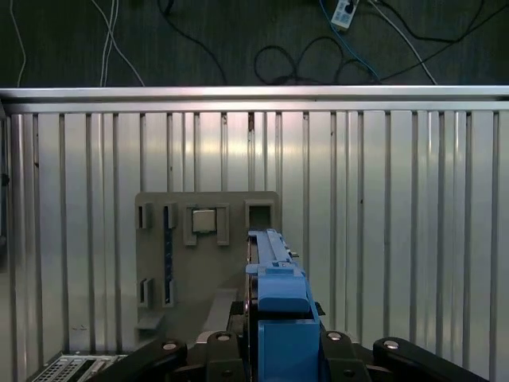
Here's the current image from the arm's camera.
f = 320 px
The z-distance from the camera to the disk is 0.13 m.
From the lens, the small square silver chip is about 0.45 m away.
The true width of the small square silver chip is 0.03 m.
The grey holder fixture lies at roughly 0.45 m from the camera.
